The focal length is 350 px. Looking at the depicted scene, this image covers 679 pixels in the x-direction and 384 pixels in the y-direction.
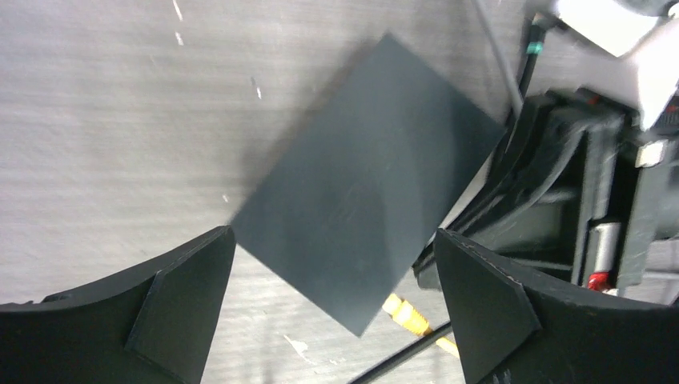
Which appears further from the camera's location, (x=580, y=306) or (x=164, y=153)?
(x=164, y=153)

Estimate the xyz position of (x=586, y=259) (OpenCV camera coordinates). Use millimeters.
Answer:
(118, 32, 164)

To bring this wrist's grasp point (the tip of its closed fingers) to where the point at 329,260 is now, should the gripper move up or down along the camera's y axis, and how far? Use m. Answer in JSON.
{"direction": "down", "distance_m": 0.019}

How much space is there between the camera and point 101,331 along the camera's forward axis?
0.218ft

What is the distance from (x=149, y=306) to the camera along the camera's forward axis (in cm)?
8.3

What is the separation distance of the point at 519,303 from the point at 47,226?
0.255m

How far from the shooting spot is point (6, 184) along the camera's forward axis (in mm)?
199

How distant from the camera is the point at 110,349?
0.069m

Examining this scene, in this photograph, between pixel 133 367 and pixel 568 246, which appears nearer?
pixel 133 367

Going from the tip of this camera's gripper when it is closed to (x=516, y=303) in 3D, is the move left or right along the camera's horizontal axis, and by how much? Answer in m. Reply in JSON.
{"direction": "right", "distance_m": 0.045}

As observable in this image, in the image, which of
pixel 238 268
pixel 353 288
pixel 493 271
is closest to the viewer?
pixel 493 271

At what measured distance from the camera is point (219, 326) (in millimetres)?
246

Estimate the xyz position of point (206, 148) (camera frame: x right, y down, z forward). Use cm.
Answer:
(-8.6, -2.9, 22.4)

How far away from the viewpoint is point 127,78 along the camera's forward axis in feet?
0.675

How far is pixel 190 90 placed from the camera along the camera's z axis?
216 millimetres

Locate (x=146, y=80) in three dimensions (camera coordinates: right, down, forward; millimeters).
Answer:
(-117, -68, 208)

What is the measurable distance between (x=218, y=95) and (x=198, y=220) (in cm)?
8.3

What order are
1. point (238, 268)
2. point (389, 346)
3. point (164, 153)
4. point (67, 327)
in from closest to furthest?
point (67, 327)
point (164, 153)
point (238, 268)
point (389, 346)

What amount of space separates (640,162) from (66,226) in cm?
29.7

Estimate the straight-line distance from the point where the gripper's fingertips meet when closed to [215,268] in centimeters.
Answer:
4.9

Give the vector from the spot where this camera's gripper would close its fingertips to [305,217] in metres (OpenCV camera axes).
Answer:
(-0.015, -0.005, 0.041)

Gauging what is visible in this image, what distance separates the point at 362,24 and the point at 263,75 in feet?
0.250

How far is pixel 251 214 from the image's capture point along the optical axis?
0.185 meters

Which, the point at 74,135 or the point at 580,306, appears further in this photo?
the point at 74,135

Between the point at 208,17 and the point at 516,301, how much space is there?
223mm

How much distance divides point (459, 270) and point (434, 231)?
8.9 centimetres

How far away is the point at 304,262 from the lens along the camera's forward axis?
0.190 metres
